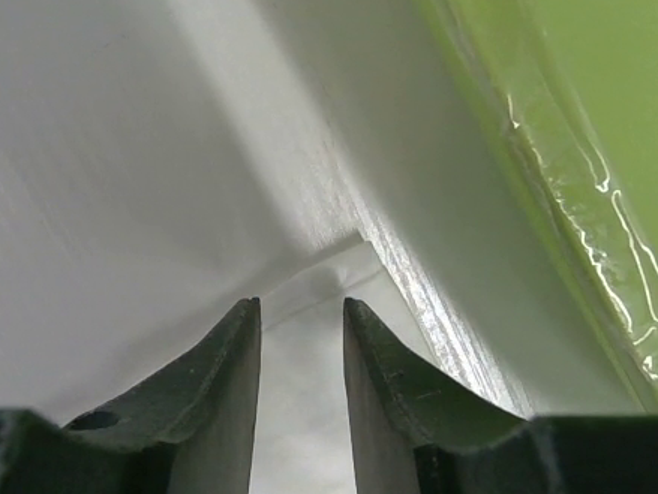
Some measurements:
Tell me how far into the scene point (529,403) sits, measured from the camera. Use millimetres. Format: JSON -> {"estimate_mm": 180}
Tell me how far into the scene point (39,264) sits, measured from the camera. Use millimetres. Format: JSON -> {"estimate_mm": 151}
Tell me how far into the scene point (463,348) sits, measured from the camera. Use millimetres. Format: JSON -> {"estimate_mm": 174}
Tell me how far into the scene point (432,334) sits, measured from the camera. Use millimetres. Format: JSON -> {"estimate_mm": 172}
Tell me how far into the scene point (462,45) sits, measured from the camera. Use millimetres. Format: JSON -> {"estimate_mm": 157}
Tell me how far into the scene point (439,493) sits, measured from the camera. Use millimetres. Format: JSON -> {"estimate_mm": 50}
